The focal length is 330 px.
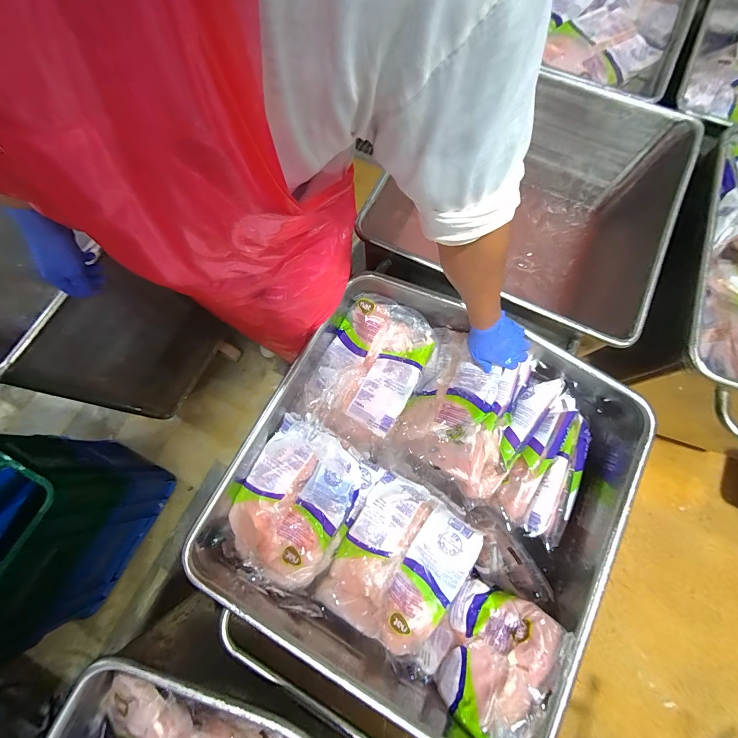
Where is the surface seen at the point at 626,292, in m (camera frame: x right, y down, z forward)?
(0.788, -0.234, 1.015)

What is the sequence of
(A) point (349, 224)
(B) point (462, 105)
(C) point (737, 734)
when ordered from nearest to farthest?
(B) point (462, 105) < (A) point (349, 224) < (C) point (737, 734)

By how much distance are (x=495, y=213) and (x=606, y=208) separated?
108.3 cm

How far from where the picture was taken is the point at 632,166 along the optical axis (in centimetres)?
96.9

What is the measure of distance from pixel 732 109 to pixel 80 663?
256.1cm

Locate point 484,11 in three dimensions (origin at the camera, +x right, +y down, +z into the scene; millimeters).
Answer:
(53, -164, 152)

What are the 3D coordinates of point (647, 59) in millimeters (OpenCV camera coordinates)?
(787, -877, 938)

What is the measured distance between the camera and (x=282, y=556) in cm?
65.1

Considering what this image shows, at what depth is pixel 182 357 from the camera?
3.318 ft

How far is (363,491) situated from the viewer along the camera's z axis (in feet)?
2.242

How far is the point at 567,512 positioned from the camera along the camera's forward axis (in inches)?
26.36

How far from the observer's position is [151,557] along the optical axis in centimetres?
117.1

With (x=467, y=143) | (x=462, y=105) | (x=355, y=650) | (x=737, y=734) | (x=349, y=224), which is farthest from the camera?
(x=737, y=734)

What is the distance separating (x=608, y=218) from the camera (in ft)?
3.546

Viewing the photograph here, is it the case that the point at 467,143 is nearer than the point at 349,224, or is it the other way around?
the point at 467,143

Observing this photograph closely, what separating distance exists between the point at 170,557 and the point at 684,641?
1.752 m

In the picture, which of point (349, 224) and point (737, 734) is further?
point (737, 734)

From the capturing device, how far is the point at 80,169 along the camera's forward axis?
18.8 cm

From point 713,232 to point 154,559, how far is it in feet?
6.098

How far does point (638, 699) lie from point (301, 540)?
1278 millimetres

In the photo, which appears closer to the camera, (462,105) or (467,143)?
(462,105)

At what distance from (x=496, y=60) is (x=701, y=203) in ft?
3.001

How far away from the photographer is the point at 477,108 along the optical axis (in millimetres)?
195
